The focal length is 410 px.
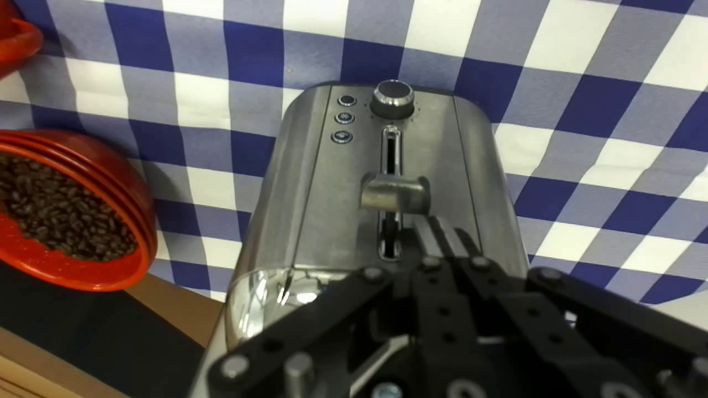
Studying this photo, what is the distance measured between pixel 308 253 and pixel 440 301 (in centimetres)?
8.9

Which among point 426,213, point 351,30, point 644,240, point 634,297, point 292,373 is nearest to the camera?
point 292,373

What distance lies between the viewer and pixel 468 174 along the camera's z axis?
213 millimetres

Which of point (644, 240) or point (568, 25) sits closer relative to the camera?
point (568, 25)

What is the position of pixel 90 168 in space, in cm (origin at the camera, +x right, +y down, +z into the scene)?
(-18.5, -2.2, 28.6)

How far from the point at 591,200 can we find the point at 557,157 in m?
0.057

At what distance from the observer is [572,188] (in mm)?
329

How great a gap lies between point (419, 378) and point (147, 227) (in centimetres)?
29.5

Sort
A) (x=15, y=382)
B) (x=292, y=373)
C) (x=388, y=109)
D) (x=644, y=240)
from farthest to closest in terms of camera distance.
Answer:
(x=15, y=382) > (x=644, y=240) > (x=388, y=109) > (x=292, y=373)

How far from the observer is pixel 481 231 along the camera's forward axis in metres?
0.187

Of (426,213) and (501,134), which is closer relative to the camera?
(426,213)

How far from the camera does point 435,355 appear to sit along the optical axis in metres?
0.081

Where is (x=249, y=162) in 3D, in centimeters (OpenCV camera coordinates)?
(-8.9, -3.2, 34.4)

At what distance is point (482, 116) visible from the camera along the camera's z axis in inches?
10.27

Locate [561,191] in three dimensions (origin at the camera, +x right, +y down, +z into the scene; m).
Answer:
(0.169, -0.007, 0.332)

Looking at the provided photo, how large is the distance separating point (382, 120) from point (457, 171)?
5.7cm

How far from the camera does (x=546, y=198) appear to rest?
33.7 centimetres

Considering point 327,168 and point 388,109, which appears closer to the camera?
point 327,168

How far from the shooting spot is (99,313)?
0.693 m

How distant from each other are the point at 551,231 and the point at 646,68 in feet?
0.488

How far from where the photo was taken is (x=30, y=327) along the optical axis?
608 mm

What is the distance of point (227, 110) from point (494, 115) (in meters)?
0.201

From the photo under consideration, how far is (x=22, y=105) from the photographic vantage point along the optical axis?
328 millimetres
